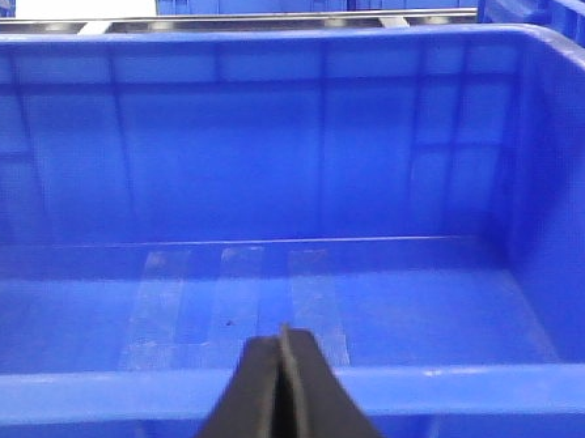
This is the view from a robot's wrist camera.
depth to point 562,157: 35.8 centimeters.
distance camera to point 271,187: 44.0 centimeters.
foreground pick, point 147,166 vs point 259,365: Point 259,365.
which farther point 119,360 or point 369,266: Point 369,266.
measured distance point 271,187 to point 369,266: 8.6 centimeters.
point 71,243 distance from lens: 45.7 centimeters.
